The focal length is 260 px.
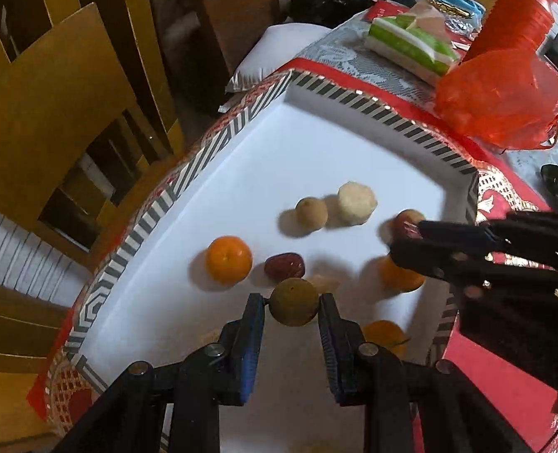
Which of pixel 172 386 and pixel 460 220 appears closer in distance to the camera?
pixel 172 386

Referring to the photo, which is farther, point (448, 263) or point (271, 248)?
point (271, 248)

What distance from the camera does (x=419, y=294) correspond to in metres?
0.18

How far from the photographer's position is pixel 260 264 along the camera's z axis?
183 mm

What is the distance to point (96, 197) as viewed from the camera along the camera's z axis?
1.853 feet

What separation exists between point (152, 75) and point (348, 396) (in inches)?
29.28

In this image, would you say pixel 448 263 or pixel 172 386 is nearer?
pixel 172 386

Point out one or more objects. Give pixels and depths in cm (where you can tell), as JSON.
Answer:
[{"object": "tan round fruit", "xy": [294, 301], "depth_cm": 10.7}, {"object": "red date", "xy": [284, 266], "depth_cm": 16.6}, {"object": "red plastic bag", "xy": [500, 92]}]

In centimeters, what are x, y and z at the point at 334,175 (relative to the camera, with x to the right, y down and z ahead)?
(4.9, -4.5, 22.0)

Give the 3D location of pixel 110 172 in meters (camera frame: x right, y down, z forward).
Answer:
(-0.536, -0.174, 0.668)

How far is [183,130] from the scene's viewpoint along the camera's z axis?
803 mm

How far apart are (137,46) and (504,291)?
0.71 m

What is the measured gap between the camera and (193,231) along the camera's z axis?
0.624 ft

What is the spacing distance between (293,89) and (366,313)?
0.23 meters

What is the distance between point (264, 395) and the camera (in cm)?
14.4

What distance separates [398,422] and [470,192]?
0.772ft

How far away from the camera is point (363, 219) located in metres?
0.19

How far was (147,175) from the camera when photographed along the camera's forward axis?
573mm
